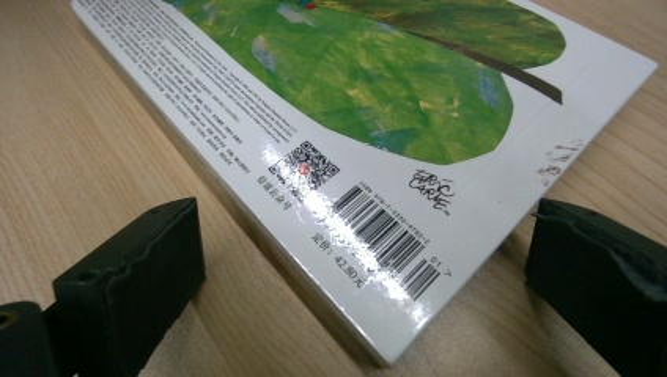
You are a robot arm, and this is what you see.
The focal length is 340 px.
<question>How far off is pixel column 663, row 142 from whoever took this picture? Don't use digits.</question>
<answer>twelve centimetres</answer>
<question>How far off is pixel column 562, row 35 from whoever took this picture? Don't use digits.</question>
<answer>thirteen centimetres</answer>
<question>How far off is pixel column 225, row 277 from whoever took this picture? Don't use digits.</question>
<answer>ten centimetres</answer>
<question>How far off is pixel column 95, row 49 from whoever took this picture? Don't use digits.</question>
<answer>fourteen centimetres</answer>
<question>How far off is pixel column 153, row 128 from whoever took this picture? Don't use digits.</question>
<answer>twelve centimetres</answer>
